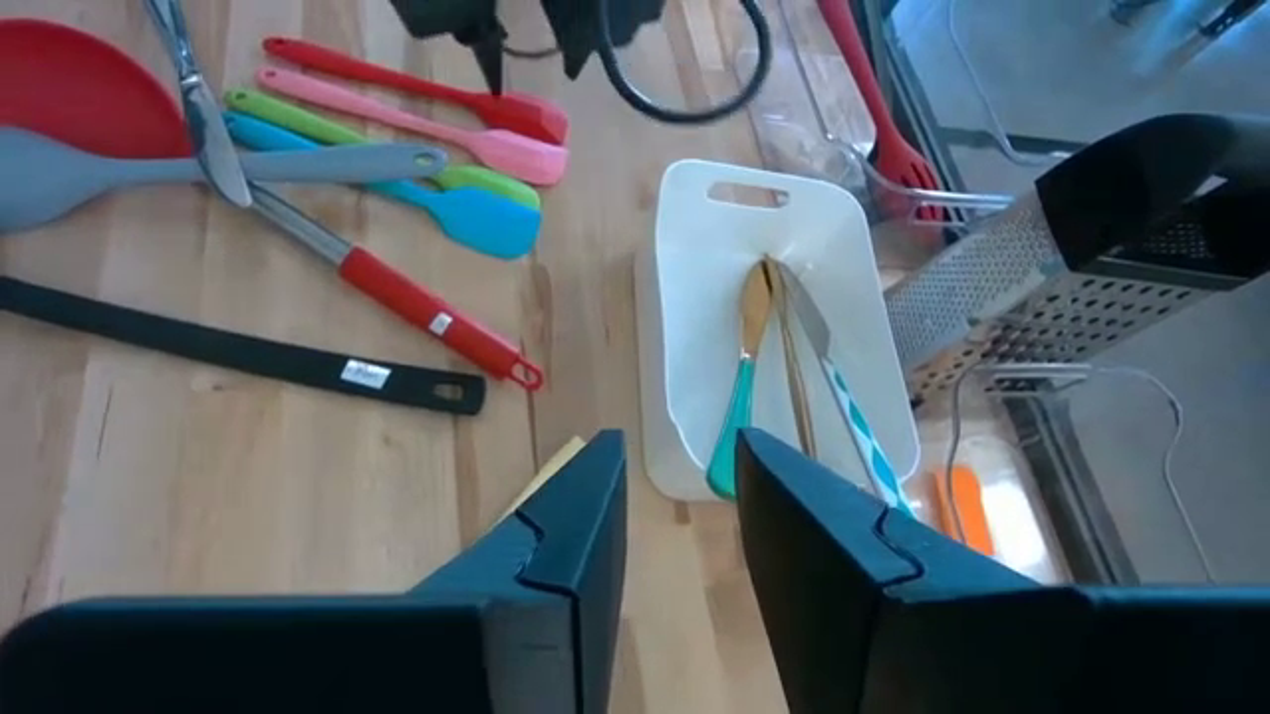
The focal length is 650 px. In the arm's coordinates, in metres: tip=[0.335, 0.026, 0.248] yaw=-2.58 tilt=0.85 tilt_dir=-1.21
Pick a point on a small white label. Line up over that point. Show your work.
Small white label: pixel (364, 373)
Going straight down, the gripper lands at: (540, 608)
Offset right in the picture ≈ -0.105 m
Offset up in the picture ≈ 0.116 m
Picture right, in the arm's axes = (cos(yaw), sin(yaw)) = (cos(-2.58), sin(-2.58)) = (-0.846, -0.533)
Picture up, in the arm's axes = (-sin(yaw), cos(yaw)) = (0.533, -0.846)
Move = offset right * picture right + offset up * picture up = -0.105 * (-0.846, -0.533) + 0.116 * (0.533, -0.846) = (0.151, -0.042) m
Goal = tip + move = (0.335, 0.026) + (0.151, -0.042) = (0.486, -0.016) m
Length of the move = sqrt(0.151^2 + (-0.042)^2) = 0.157 m
Lined up before the move (within 0.02 m)? 0.157 >= 0.02, so no
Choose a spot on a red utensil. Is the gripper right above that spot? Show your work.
Red utensil: pixel (518, 112)
Going straight down, the gripper lands at: (540, 608)
Offset right in the picture ≈ -0.039 m
Offset up in the picture ≈ 0.329 m
Picture right, in the arm's axes = (cos(yaw), sin(yaw)) = (cos(-2.58), sin(-2.58)) = (-0.846, -0.533)
Picture up, in the arm's axes = (-sin(yaw), cos(yaw)) = (0.533, -0.846)
Move = offset right * picture right + offset up * picture up = -0.039 * (-0.846, -0.533) + 0.329 * (0.533, -0.846) = (0.208, -0.258) m
Goal = tip + move = (0.335, 0.026) + (0.208, -0.258) = (0.543, -0.232) m
Length of the move = sqrt(0.208^2 + (-0.258)^2) = 0.331 m
Lined up (within 0.02 m)? 0.331 >= 0.02, so no
